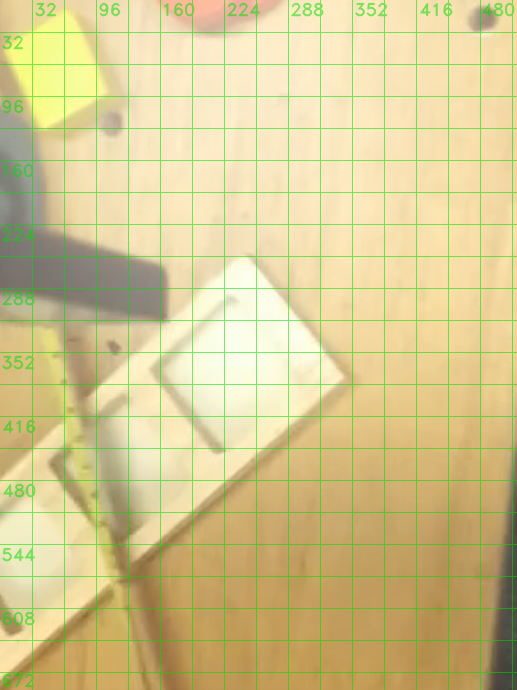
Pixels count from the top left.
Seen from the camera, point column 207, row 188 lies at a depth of 0.434 m.
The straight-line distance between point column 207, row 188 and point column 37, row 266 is 0.311 m.
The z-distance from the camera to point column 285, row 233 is 0.425 m.
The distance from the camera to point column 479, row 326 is 0.405 m.
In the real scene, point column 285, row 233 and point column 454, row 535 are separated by 0.114 m, point to point.
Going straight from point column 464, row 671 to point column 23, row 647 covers 0.155 m.
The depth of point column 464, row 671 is 0.404 m.
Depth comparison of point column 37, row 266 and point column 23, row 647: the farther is point column 23, row 647.
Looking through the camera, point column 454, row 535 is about 0.406 m away.
